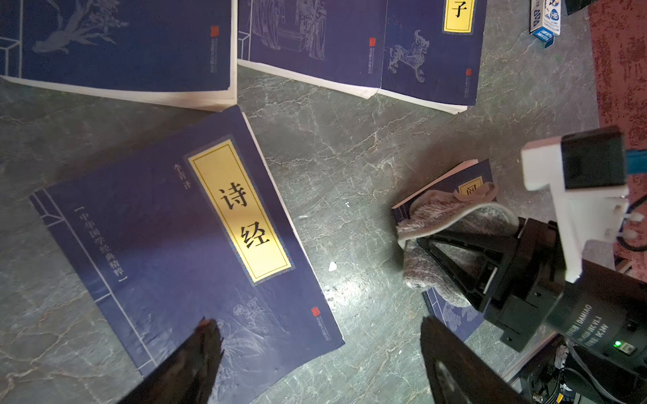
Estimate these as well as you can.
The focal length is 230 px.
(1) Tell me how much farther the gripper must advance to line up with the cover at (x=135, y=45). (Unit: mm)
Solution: 111 mm.
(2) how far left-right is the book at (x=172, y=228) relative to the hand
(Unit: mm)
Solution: 93 mm left.
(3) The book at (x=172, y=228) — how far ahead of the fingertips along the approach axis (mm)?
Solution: 57 mm.
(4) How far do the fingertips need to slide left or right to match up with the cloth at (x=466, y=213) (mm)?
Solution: 129 mm right.
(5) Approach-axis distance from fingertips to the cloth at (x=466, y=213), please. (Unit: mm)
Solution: 113 mm.
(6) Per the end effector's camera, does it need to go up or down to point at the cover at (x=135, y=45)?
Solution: Up.
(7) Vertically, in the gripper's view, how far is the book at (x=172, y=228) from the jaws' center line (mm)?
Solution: 10 mm up.
